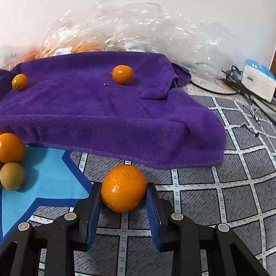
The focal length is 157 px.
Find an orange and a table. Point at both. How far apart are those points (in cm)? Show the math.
Orange: pixel (123, 188), depth ≈ 9.8 cm
Table: pixel (247, 202), depth ≈ 10.5 cm
Offset across the image ≈ 11.8 cm
Depth offset = 10.5 − 9.8 = 0.7 cm
Distance = √(offset across the image² + depth offset²) = √(11.8² + 0.7²) = 11.8 cm
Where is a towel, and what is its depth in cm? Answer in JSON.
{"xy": [90, 116], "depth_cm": 12.9}
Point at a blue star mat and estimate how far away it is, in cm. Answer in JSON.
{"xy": [44, 175], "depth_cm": 13.5}
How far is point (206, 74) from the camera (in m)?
0.269
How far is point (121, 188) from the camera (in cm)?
9.8
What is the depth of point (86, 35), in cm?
31.1
